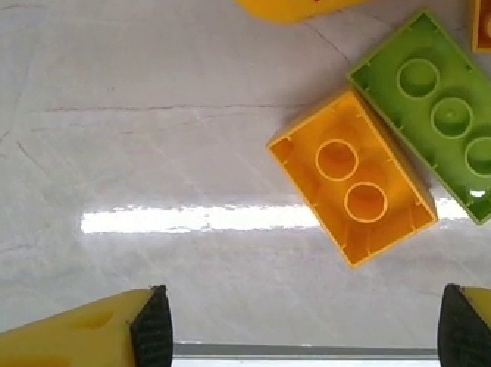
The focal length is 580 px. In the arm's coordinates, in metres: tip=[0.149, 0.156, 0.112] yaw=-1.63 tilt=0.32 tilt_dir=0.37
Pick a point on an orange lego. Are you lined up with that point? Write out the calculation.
Orange lego: at (338, 156)
Spot straight below the gripper: (341, 170)
Gap right in the picture ≈ 0.000 m
Gap up in the picture ≈ 0.004 m
Picture right, in the arm's axes = (cos(yaw), sin(yaw)) = (cos(-1.63), sin(-1.63)) = (-0.059, -0.998)
Picture up, in the arm's axes = (-sin(yaw), cos(yaw)) = (0.998, -0.059)
Move = gap right * picture right + gap up * picture up = 0.000 * (-0.059, -0.998) + 0.004 * (0.998, -0.059) = (0.004, 0.000) m
Goal = tip + move = (0.149, 0.156) + (0.004, 0.000) = (0.153, 0.156) m
Distance to move = sqrt(0.004^2 + 0.000^2) = 0.004 m
Lined up (within 0.02 m)? 0.004 < 0.02, so yes
